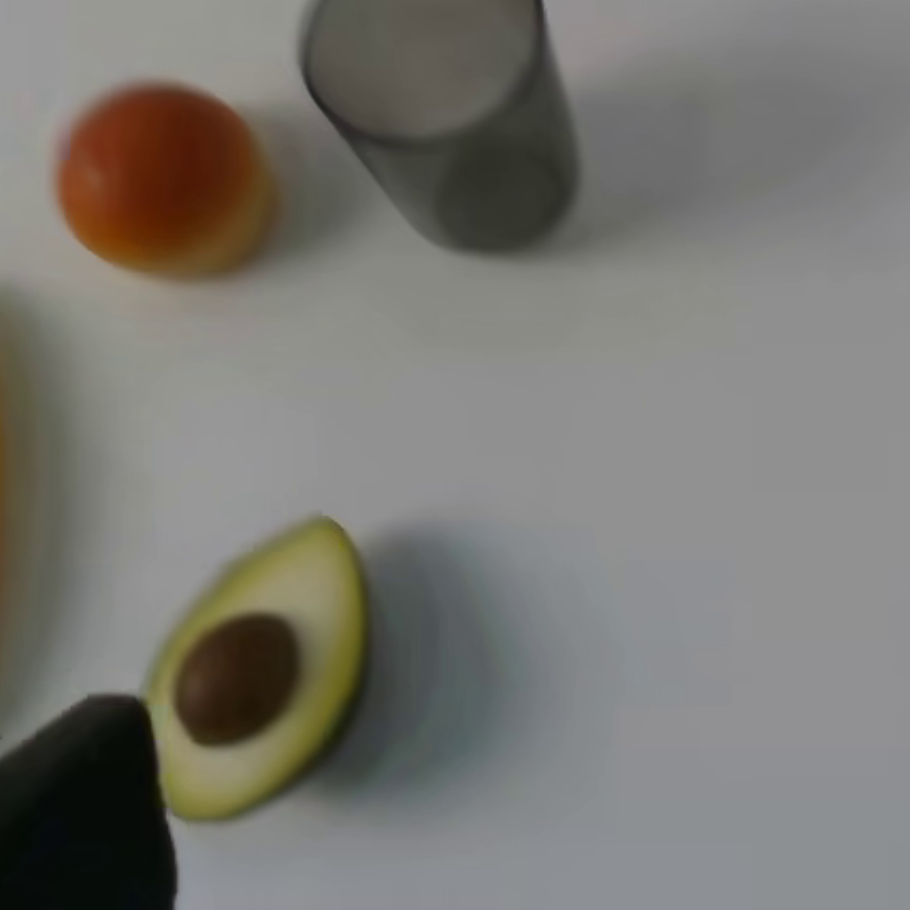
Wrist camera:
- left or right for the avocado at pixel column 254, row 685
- left
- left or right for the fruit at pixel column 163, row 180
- left
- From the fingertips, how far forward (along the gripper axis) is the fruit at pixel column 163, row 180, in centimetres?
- 29.8 centimetres
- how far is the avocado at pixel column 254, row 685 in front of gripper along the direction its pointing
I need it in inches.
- 7.9 inches
